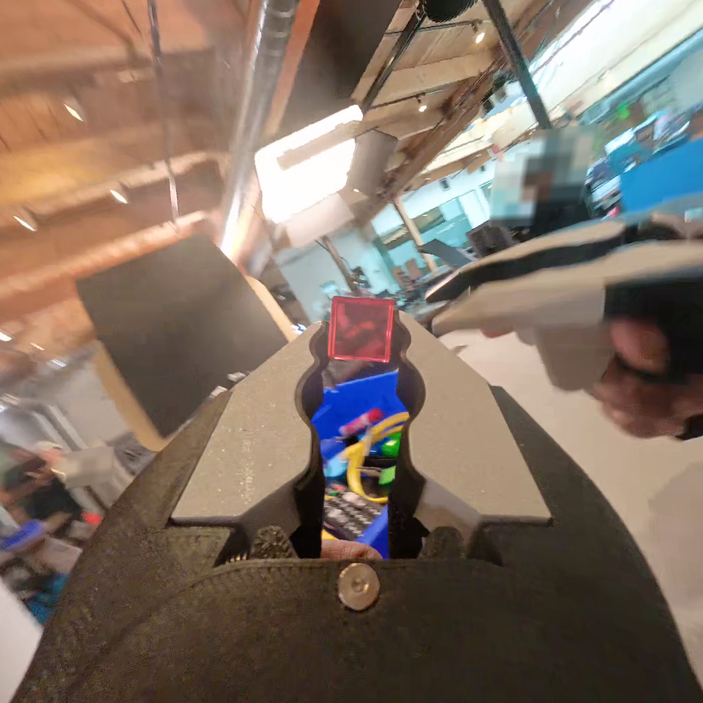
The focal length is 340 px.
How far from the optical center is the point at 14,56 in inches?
72.78

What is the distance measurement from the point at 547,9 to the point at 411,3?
107.80 inches

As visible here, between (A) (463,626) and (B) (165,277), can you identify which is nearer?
(A) (463,626)

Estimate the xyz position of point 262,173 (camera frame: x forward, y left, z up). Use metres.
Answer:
(0.612, 0.157, 0.314)

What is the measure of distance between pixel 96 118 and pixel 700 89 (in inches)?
263.76

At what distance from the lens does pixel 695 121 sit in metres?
0.762

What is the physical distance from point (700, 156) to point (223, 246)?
4.987 meters

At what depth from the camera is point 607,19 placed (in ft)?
14.621

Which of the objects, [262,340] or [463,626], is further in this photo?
[262,340]

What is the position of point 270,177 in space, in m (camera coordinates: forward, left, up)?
(0.623, 0.147, 0.313)

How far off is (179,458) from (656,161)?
36.97 inches

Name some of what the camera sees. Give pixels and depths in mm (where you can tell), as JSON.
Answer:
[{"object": "clear red cube", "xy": [361, 329]}, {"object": "grey table", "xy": [659, 504], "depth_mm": 206}]

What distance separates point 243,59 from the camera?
2.298 meters

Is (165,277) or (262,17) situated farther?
(262,17)

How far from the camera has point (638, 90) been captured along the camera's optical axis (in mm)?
4593

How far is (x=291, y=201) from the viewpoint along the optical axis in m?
0.761

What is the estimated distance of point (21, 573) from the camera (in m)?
3.304

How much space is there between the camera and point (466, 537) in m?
0.063
